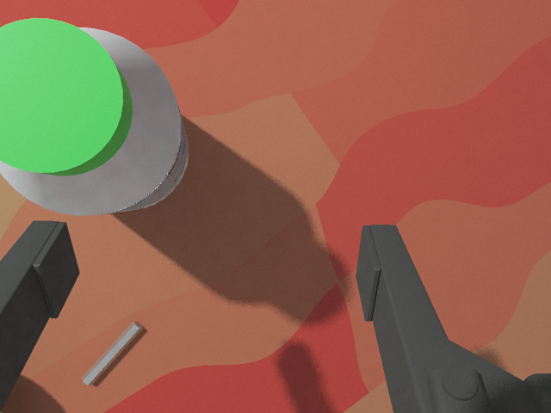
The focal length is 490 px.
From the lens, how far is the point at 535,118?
224mm

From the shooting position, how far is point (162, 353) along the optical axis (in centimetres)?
20.2

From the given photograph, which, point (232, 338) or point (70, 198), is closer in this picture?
point (70, 198)

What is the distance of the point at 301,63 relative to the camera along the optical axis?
0.685 ft

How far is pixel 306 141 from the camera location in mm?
209

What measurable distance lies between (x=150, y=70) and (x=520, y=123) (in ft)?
0.571

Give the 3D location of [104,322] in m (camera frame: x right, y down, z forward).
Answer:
(-0.069, 0.047, 0.199)

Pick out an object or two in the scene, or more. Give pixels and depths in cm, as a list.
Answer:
- bottle (86, 120): 9.7 cm

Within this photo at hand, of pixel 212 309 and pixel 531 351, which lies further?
pixel 531 351

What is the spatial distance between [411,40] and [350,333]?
13.1 centimetres

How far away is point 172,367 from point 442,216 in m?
0.133

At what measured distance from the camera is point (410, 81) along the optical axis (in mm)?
216

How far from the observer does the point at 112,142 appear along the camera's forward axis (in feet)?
0.329

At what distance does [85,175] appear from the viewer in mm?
112

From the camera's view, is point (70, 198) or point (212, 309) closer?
point (70, 198)

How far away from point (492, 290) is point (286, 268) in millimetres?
95

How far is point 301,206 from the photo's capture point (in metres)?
0.209

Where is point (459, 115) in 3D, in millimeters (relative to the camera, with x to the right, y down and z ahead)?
(82, -41, 219)
